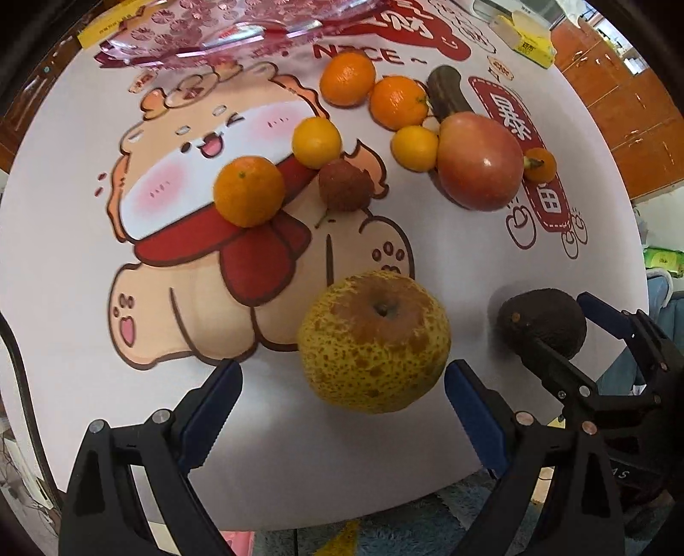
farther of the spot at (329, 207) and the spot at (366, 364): the spot at (329, 207)
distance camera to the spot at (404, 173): 17.0 cm
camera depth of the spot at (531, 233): 18.9 cm
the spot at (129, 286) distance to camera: 13.0 cm
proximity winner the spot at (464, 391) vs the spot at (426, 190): the spot at (464, 391)
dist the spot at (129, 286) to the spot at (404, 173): 20.3 cm
